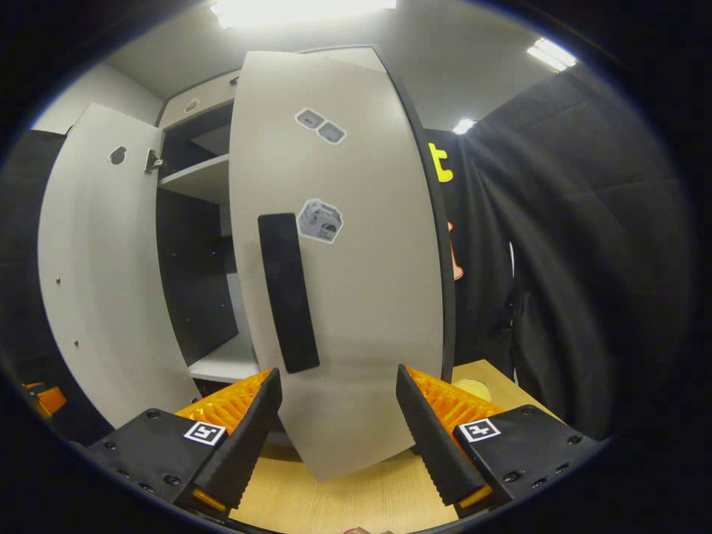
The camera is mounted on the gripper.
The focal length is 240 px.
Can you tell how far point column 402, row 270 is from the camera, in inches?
11.2
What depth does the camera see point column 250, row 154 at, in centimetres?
25.1
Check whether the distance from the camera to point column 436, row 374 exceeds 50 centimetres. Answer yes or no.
no
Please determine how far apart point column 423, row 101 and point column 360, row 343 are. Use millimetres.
1723
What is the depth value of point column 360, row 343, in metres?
0.286
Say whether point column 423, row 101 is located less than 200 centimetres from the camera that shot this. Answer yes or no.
yes
